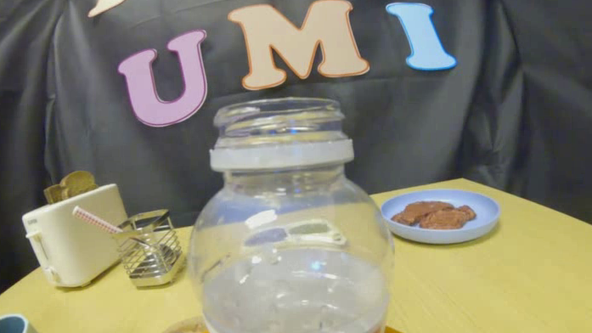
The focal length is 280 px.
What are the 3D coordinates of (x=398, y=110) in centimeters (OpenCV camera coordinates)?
(26.3, -17.5, 68.5)

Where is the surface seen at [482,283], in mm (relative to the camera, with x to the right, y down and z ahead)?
(180, 119, 201)

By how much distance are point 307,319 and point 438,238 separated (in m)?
0.290

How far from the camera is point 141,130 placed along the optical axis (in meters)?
0.747

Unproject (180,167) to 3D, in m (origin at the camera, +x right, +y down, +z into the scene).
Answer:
(-0.325, -0.006, 0.745)

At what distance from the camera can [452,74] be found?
654mm

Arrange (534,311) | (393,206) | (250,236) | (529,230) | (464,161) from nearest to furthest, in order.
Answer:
(250,236), (534,311), (529,230), (393,206), (464,161)

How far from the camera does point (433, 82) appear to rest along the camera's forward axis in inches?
26.35

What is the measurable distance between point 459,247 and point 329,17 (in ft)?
2.394

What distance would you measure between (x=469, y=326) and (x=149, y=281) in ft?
1.240

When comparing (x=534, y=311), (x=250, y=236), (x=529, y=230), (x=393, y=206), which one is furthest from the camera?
(x=393, y=206)

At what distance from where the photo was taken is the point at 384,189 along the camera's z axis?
0.700m

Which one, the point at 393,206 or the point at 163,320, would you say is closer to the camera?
the point at 163,320

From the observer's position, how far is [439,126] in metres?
0.667

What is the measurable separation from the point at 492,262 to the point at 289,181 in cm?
28.6

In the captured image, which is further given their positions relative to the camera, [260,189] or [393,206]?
[393,206]

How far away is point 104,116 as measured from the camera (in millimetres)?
754

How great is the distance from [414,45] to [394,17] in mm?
124

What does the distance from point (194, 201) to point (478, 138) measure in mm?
825

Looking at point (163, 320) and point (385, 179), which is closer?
point (163, 320)

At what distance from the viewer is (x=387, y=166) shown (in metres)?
0.695

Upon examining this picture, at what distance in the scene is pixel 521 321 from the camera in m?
0.132

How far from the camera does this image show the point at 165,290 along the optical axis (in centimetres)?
30.1
